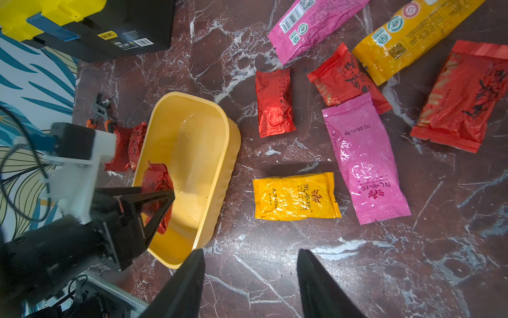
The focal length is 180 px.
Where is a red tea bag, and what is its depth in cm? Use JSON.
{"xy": [272, 83], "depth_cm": 26.7}
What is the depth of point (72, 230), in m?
0.175
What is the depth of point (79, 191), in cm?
18.3
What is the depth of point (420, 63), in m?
0.219
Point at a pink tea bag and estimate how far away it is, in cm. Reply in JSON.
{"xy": [362, 148], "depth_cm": 20.3}
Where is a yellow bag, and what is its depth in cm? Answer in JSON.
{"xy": [295, 198], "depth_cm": 23.4}
